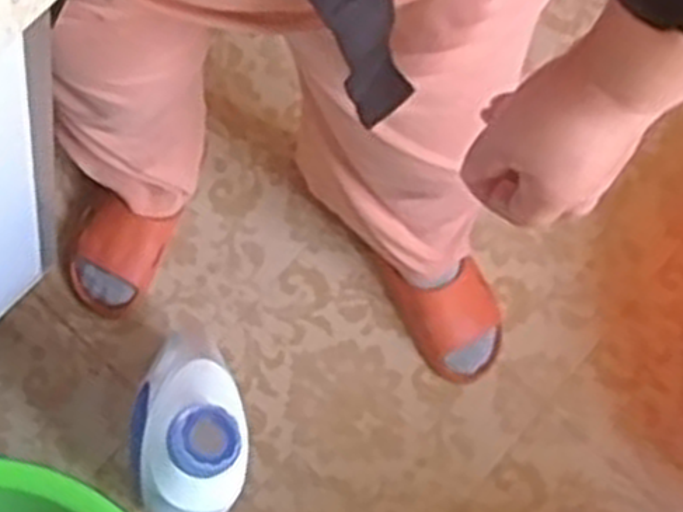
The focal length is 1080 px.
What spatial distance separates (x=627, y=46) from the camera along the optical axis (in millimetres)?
484

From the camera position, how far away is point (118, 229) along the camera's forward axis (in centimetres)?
116.4

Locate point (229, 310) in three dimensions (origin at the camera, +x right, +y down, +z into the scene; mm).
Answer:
(-130, 61, 1228)

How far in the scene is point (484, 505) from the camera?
4.107ft

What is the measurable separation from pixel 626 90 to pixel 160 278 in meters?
0.798

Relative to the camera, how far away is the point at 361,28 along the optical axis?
0.451m

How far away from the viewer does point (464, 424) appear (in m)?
1.268

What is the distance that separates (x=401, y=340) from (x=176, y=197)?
0.979 ft

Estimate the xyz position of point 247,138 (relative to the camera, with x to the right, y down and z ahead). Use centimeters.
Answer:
(-11.3, -13.9, 127.7)

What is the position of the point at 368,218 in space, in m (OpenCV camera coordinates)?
(0.020, -0.040, 1.152)

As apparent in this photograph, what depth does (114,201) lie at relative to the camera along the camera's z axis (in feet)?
3.802

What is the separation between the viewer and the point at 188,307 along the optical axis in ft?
3.990

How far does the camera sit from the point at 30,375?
3.786ft

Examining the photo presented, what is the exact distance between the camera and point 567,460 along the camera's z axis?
1.281 meters
